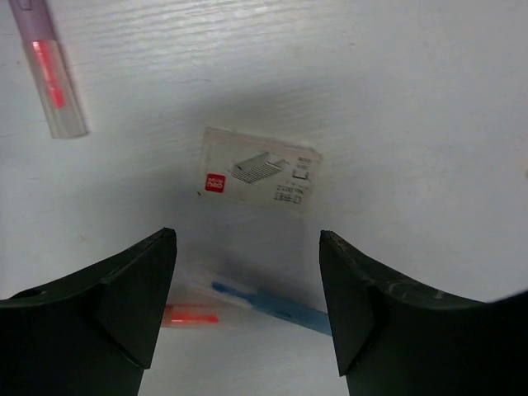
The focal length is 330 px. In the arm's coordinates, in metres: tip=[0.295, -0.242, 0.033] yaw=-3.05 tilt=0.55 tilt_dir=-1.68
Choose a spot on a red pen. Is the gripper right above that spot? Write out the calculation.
Red pen: at (190, 316)
Where the gripper would land: (242, 217)
Offset right in the picture ≈ -0.032 m
Offset up in the picture ≈ -0.060 m
Picture right, in the arm's axes = (cos(yaw), sin(yaw)) = (cos(-3.05), sin(-3.05)) = (-0.996, -0.091)
Picture up, in the arm's axes = (-sin(yaw), cos(yaw)) = (0.091, -0.996)
Move = offset right × picture right + offset up × picture up = -0.032 × (-0.996, -0.091) + (-0.060) × (0.091, -0.996) = (0.026, 0.063) m
New position = tip + move = (0.295, -0.242) + (0.026, 0.063) = (0.321, -0.179) m
Length of the move = √(0.026² + 0.063²) = 0.068 m
Lined up (within 0.02 m)? 0.068 ≥ 0.02, so no
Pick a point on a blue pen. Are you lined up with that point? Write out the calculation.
Blue pen: at (272, 307)
Where the gripper would land: (242, 217)
Offset right in the picture ≈ 0.016 m
Offset up in the picture ≈ -0.056 m
Picture right, in the arm's axes = (cos(yaw), sin(yaw)) = (cos(-3.05), sin(-3.05)) = (-0.996, -0.091)
Picture up, in the arm's axes = (-sin(yaw), cos(yaw)) = (0.091, -0.996)
Move = offset right × picture right + offset up × picture up = 0.016 × (-0.996, -0.091) + (-0.056) × (0.091, -0.996) = (-0.021, 0.054) m
New position = tip + move = (0.295, -0.242) + (-0.021, 0.054) = (0.274, -0.188) m
Length of the move = √((-0.021)² + 0.054²) = 0.058 m
Lined up (within 0.02 m)? 0.058 ≥ 0.02, so no
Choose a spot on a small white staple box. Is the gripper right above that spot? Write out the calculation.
Small white staple box: at (260, 177)
Where the gripper would land: (242, 217)
Offset right in the picture ≈ 0.007 m
Offset up in the picture ≈ 0.025 m
Picture right, in the arm's axes = (cos(yaw), sin(yaw)) = (cos(-3.05), sin(-3.05)) = (-0.996, -0.091)
Picture up, in the arm's axes = (-sin(yaw), cos(yaw)) = (0.091, -0.996)
Move = offset right × picture right + offset up × picture up = 0.007 × (-0.996, -0.091) + 0.025 × (0.091, -0.996) = (-0.005, -0.026) m
New position = tip + move = (0.295, -0.242) + (-0.005, -0.026) = (0.290, -0.268) m
Length of the move = √((-0.005)² + (-0.026)²) = 0.026 m
Lined up (within 0.02 m)? 0.026 ≥ 0.02, so no
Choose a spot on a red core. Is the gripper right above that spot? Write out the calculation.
Red core: at (51, 74)
Where the gripper would land: (242, 217)
Offset right in the picture ≈ -0.079 m
Offset up in the picture ≈ 0.071 m
Picture right, in the arm's axes = (cos(yaw), sin(yaw)) = (cos(-3.05), sin(-3.05)) = (-0.996, -0.091)
Picture up, in the arm's axes = (-sin(yaw), cos(yaw)) = (0.091, -0.996)
Move = offset right × picture right + offset up × picture up = -0.079 × (-0.996, -0.091) + 0.071 × (0.091, -0.996) = (0.085, -0.064) m
New position = tip + move = (0.295, -0.242) + (0.085, -0.064) = (0.380, -0.306) m
Length of the move = √(0.085² + (-0.064)²) = 0.106 m
Lined up (within 0.02 m)? 0.106 ≥ 0.02, so no
